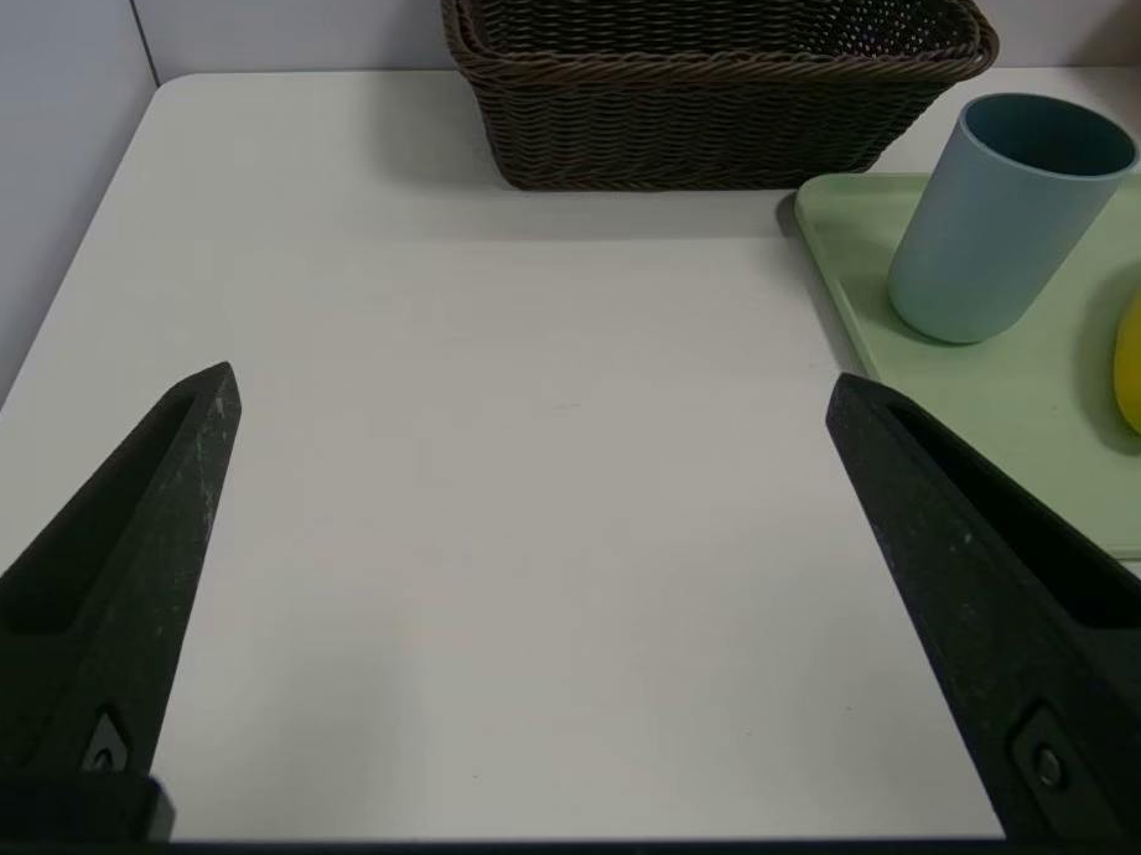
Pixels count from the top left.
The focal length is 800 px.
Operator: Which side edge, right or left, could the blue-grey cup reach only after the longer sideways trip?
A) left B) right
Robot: A)
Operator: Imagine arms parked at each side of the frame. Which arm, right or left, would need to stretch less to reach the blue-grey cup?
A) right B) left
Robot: A)
